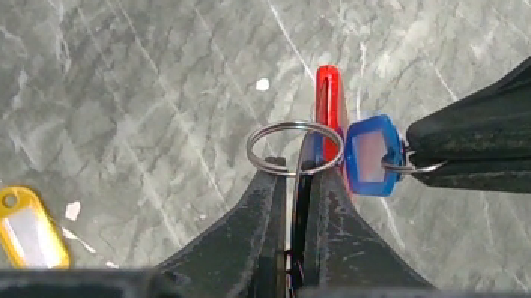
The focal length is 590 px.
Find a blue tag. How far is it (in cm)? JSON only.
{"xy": [373, 142], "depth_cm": 15.0}
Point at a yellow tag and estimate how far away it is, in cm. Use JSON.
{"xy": [20, 221], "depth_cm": 26.0}
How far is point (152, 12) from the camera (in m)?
0.303
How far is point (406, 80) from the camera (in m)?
0.353
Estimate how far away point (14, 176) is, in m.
0.266
